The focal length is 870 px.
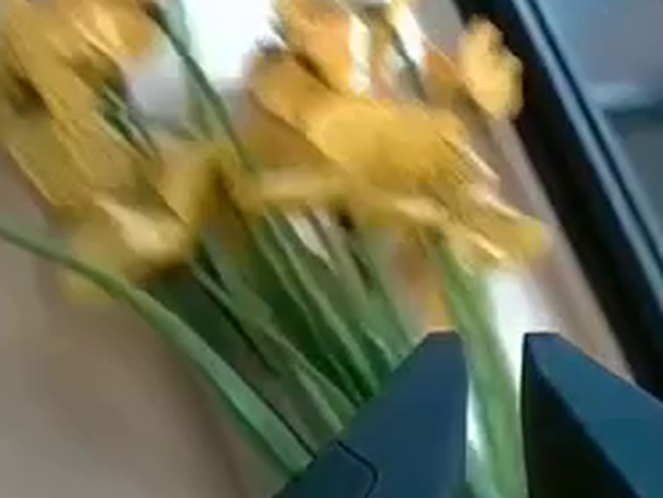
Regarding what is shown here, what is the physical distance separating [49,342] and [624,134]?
227.4 centimetres

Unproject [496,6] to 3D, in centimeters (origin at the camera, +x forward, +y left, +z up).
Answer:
(26.6, -5.2, 7.6)

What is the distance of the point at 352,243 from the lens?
155 millimetres

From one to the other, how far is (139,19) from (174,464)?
0.081 meters

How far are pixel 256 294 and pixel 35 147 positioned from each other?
0.142ft

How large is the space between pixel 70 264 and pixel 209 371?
0.028 metres

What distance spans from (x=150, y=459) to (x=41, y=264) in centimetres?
3.7

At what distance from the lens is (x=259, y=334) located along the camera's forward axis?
0.149 m

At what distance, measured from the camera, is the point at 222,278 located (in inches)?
5.86

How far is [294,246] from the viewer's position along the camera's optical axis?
0.495ft

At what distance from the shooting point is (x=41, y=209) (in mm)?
153

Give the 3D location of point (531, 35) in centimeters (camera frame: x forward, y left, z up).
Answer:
(25.9, -6.2, 6.5)

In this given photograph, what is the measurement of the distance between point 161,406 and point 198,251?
28mm

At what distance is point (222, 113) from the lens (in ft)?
0.575

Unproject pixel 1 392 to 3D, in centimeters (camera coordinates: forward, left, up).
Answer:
(13.8, 5.0, -2.2)

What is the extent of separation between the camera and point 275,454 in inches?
5.91

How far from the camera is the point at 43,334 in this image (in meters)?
0.146

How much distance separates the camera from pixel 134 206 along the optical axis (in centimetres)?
14.5
